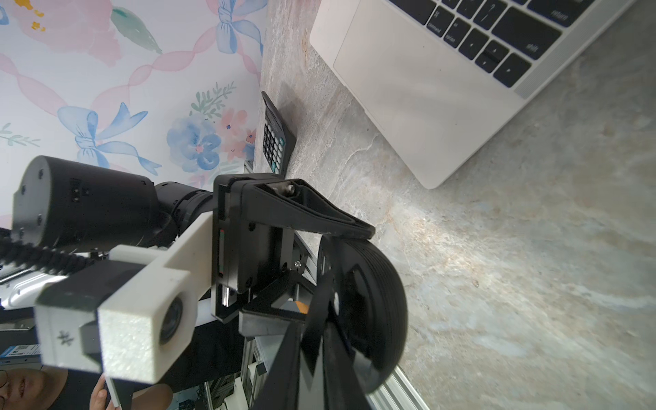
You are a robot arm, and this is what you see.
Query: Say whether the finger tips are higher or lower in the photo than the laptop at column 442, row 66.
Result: lower
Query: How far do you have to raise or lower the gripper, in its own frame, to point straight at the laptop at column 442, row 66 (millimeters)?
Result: 100 mm up
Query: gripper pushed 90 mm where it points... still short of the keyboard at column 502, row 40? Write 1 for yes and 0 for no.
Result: 1
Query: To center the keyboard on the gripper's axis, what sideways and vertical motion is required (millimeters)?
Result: 141 mm right, then 114 mm up
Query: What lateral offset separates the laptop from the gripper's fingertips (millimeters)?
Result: 116 mm right
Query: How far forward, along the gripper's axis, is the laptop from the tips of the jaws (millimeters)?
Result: 179 mm
